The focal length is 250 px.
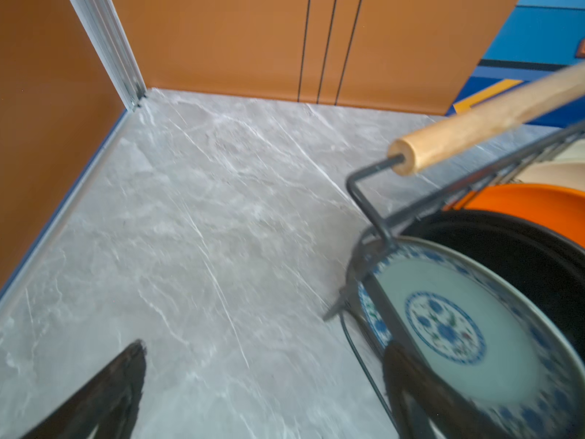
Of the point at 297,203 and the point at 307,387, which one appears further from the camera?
the point at 297,203

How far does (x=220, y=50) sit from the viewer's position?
0.420m

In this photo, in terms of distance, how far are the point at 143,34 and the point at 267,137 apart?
28.3 centimetres

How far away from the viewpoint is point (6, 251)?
0.264m

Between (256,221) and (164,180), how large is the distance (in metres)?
0.154

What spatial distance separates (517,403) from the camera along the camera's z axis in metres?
0.173

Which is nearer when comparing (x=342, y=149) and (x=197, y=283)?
(x=197, y=283)

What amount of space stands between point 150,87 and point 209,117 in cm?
18.2

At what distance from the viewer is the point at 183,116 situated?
1.378 feet

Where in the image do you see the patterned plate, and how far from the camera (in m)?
(492, 365), 0.178 m

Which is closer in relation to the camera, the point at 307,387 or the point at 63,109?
the point at 307,387

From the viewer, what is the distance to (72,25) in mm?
331

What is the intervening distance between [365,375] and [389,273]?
0.109m

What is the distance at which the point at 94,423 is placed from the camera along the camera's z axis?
60 millimetres

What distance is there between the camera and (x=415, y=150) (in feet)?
0.403

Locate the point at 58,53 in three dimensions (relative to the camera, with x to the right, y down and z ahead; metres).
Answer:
(-0.336, -0.223, 0.312)

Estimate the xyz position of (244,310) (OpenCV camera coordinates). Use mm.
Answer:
(-54, 93, 268)

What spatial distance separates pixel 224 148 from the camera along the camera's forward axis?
38.8cm
